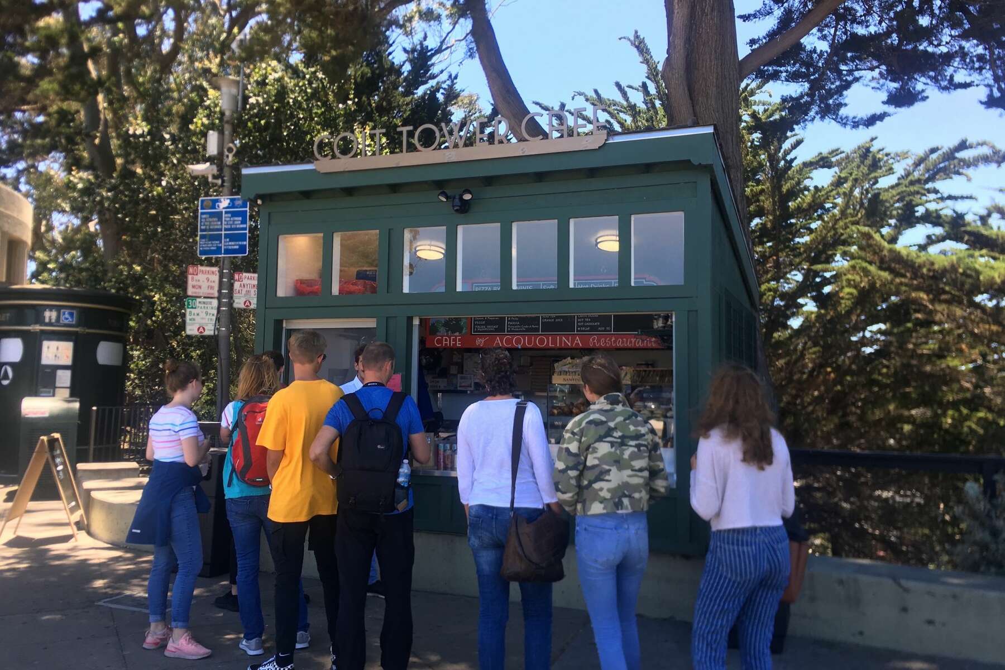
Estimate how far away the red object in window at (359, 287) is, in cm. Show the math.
Endpoints: (338, 287), (377, 286)
Physical span ≈ 32.2 cm
Span in pixels = √((377 − 338)² + (287 − 286)²) = 39 px
Focal length ≈ 760 px
Depth = focal length × physical span ÷ span in pixels = 760 × 32.2 ÷ 39 = 627.5 cm
